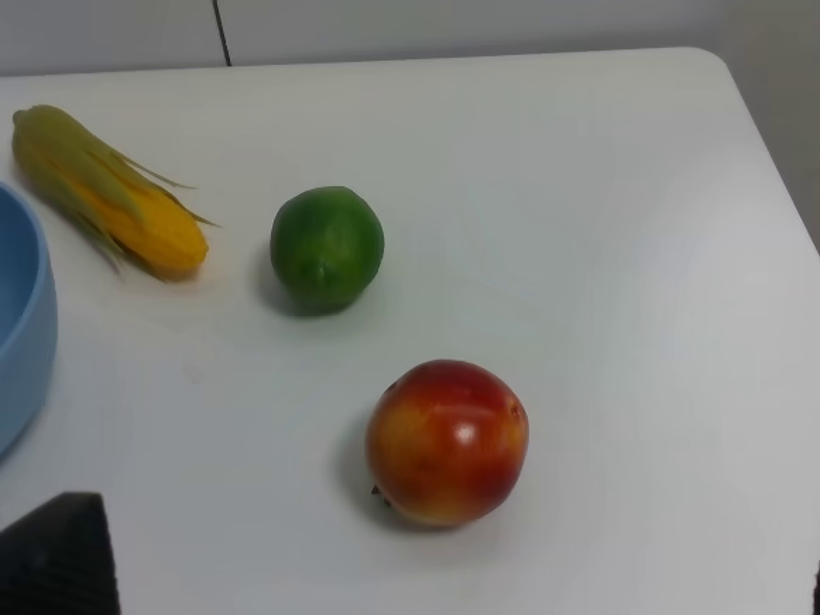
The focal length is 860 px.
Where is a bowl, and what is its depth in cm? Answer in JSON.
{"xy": [30, 313], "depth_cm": 39.2}
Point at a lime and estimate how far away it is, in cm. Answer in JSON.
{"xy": [328, 243], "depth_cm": 47.7}
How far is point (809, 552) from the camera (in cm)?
42.5
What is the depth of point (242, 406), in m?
0.478
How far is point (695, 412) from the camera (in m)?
0.478
